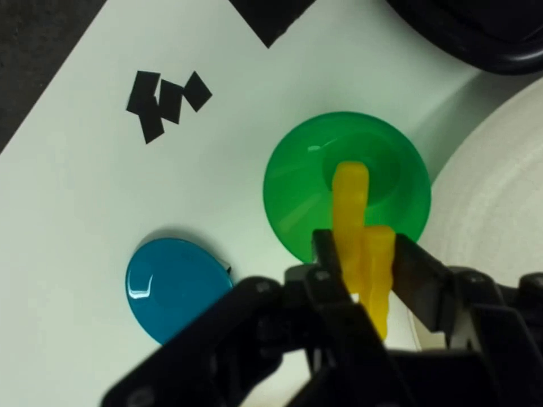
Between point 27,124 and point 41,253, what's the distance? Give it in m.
about 0.111 m
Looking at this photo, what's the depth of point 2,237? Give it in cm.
about 37.8 cm
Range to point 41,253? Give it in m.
about 0.367 m
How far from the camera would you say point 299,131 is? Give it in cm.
about 18.9 cm
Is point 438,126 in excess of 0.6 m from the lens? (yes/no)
no
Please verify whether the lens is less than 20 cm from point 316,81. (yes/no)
no
